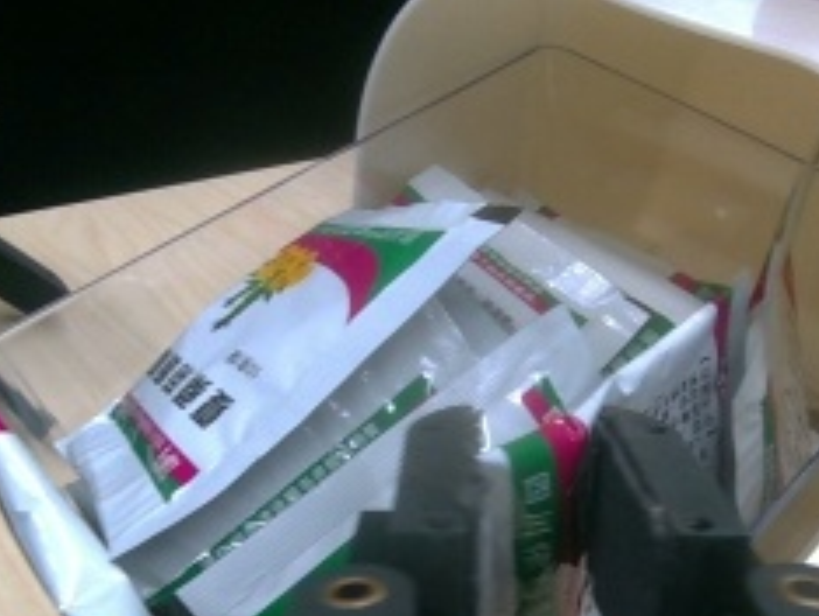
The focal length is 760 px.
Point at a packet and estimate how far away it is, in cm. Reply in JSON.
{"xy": [232, 390], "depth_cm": 12.8}
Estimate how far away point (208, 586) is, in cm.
10.9
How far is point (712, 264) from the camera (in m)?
0.19
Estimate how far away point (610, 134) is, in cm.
20.0
